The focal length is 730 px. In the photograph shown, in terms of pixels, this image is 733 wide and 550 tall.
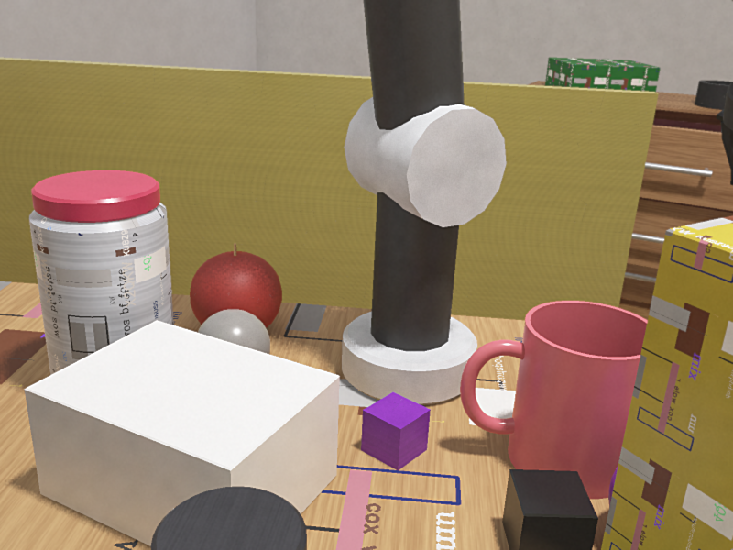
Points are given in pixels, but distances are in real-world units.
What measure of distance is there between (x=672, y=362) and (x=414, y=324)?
0.923 feet

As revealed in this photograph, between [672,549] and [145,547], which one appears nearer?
[672,549]

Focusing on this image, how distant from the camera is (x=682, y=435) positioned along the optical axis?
261mm

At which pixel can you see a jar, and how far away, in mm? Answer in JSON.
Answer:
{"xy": [99, 259], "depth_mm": 466}

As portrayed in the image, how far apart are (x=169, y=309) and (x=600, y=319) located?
29.9 centimetres

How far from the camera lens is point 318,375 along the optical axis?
1.400 feet

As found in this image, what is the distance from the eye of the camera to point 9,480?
0.438 metres

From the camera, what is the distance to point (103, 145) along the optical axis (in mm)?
1026

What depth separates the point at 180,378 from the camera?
41.7 centimetres

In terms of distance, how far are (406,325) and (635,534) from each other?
264mm

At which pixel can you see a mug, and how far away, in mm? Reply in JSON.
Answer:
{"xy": [566, 389], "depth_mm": 422}

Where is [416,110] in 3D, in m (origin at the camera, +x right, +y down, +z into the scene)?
(0.032, -0.107, 0.471)

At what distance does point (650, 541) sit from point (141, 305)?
0.346 meters

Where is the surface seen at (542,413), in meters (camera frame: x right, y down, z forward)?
(0.106, 0.084, 0.438)

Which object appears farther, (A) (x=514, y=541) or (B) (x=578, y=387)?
(B) (x=578, y=387)

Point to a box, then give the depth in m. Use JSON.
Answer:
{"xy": [180, 427], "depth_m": 0.372}

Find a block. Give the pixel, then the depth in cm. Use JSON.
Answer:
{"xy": [548, 511], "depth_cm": 37.4}

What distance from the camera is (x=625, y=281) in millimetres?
1608

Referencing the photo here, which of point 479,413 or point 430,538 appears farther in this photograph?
point 479,413

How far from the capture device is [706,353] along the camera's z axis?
24.7cm

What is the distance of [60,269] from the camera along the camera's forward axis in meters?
0.468
